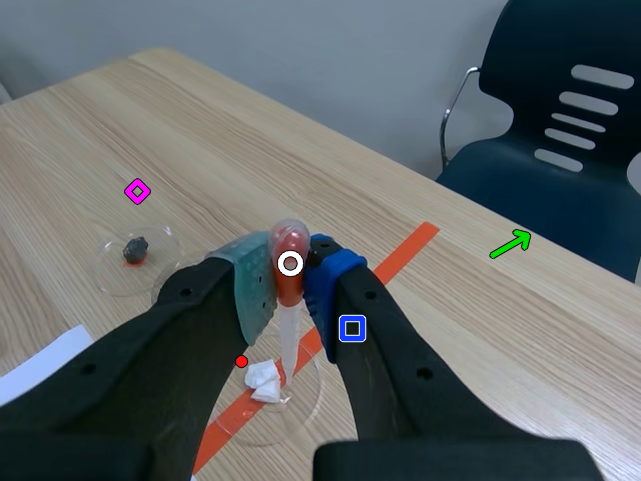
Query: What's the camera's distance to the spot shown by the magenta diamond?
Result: around 49 cm
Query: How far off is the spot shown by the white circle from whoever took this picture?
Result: around 11 cm
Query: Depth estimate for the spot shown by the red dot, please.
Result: around 34 cm
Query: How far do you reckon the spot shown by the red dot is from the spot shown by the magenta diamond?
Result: around 27 cm
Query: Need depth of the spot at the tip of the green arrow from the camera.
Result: around 43 cm
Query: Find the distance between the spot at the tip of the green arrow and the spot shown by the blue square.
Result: around 40 cm
